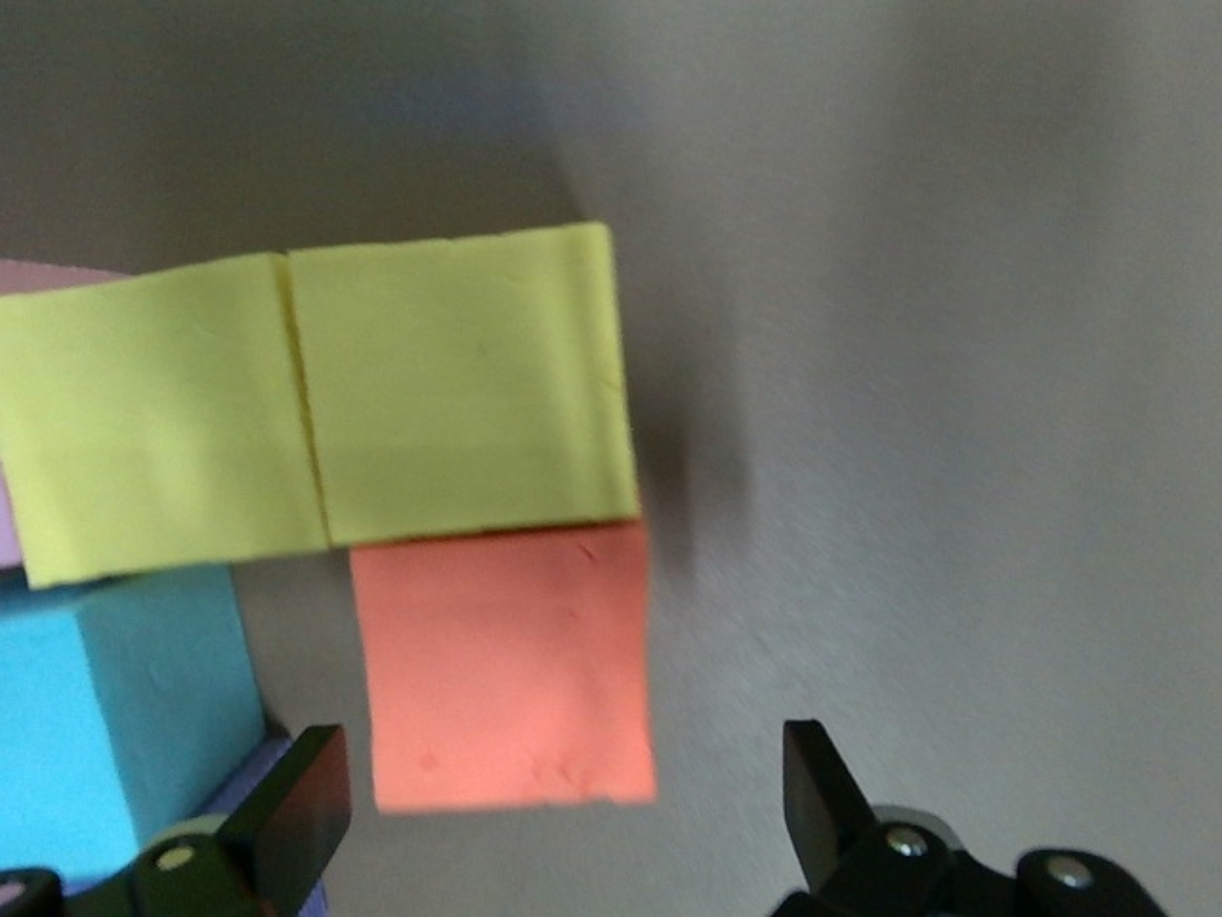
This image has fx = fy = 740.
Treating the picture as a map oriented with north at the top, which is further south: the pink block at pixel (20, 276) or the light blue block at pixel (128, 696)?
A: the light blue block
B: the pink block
A
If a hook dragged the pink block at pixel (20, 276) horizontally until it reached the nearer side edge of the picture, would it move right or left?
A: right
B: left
B
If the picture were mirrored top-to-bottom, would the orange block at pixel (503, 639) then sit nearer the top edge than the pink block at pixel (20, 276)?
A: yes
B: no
A
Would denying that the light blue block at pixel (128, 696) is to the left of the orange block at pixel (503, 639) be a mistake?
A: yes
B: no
A
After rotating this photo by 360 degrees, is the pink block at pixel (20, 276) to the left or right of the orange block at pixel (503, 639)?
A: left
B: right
A
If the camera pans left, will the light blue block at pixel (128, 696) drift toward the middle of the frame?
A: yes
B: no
A
